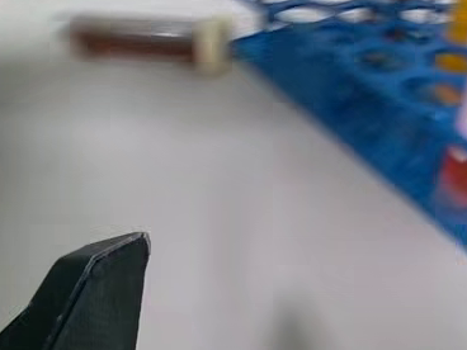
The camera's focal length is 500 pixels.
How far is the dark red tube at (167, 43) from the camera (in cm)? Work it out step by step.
Real span ≈ 10.3 cm
Edges: (71, 42), (230, 45)
Span in pixels = √((230 - 71)² + (45 - 42)²) = 159 px
Distance = focal length × real span / span in pixels = 500 × 10.3 / 159 = 32.4 cm
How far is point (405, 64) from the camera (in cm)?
25.1
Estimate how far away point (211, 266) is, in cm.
20.3
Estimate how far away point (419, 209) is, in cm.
23.5
